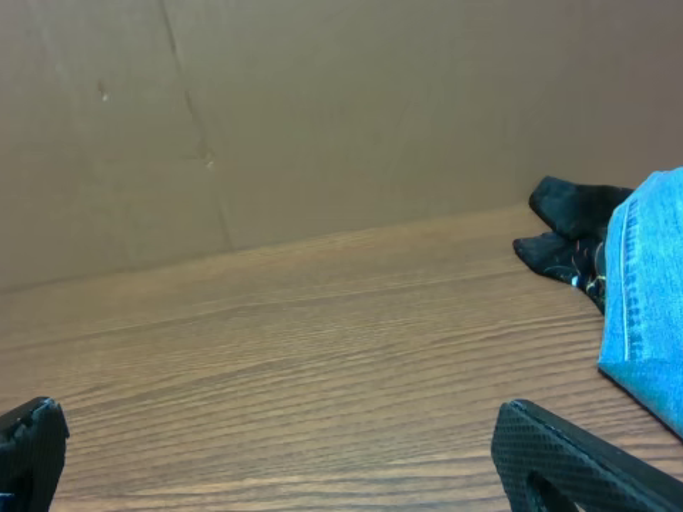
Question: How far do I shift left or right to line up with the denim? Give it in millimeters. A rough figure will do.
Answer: 266 mm to the right

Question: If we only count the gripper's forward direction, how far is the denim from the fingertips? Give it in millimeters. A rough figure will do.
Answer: 191 mm

